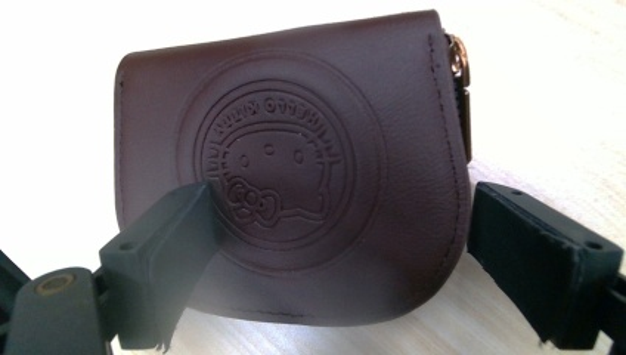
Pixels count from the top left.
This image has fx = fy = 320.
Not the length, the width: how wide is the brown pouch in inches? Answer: 4.1 in.
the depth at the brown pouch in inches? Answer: 3.5 in.
